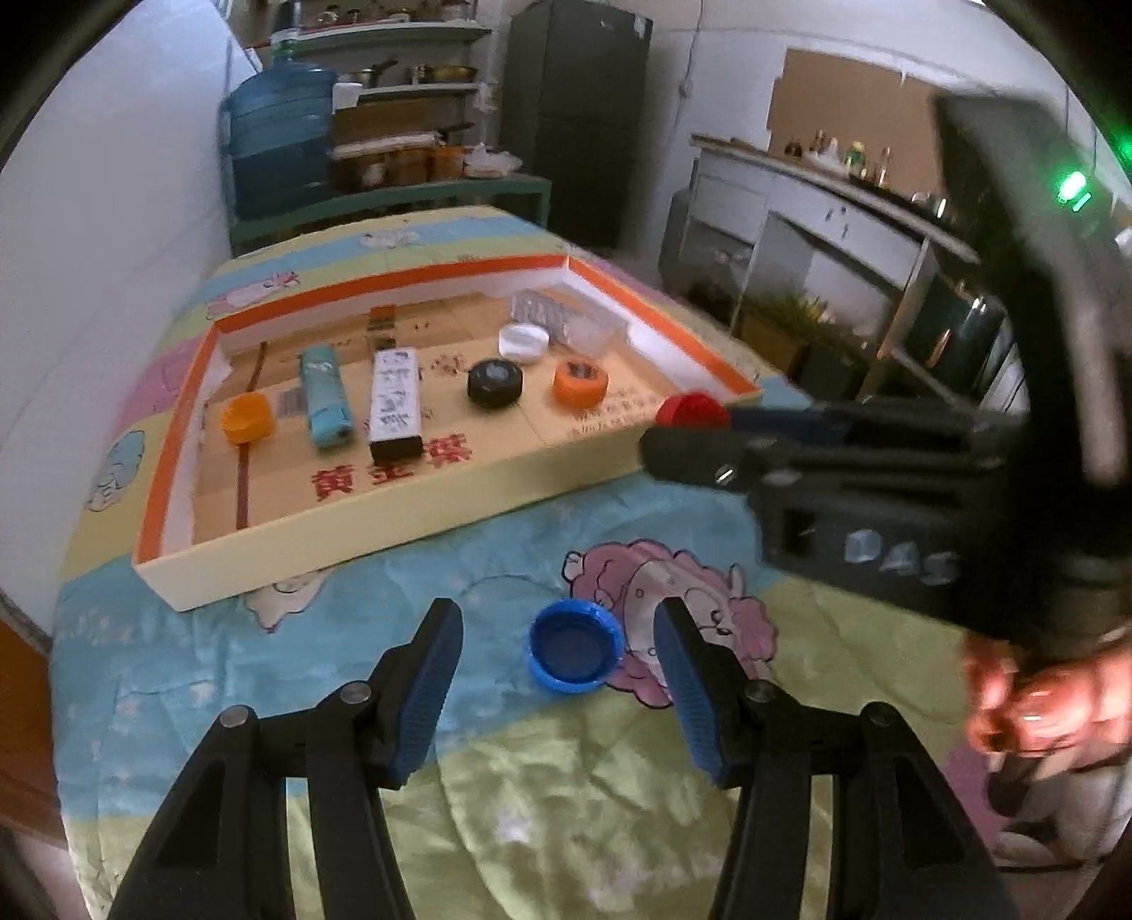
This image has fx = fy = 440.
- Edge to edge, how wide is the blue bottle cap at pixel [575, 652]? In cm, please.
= 3.1
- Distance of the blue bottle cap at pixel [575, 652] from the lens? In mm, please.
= 136
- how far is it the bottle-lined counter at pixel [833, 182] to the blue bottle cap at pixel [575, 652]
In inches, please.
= 49.4
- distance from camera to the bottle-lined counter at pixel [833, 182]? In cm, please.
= 73.3
